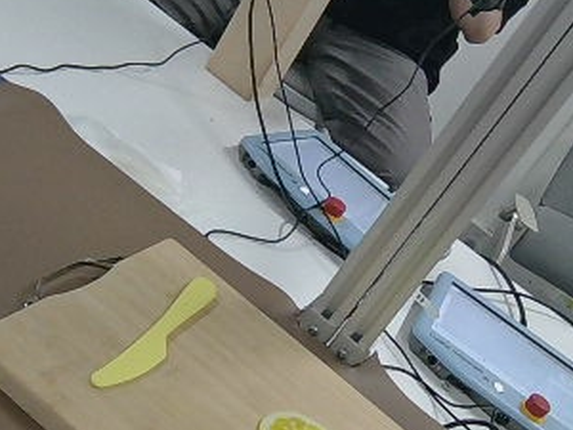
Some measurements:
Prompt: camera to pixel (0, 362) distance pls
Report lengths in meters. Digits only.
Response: 0.543

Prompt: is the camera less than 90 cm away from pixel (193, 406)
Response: Yes

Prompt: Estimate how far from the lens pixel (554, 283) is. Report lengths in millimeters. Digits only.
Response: 2352

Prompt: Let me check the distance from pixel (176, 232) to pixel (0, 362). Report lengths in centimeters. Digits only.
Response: 27.4

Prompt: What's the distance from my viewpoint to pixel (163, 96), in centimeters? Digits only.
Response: 127.2

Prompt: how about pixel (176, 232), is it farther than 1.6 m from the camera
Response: No

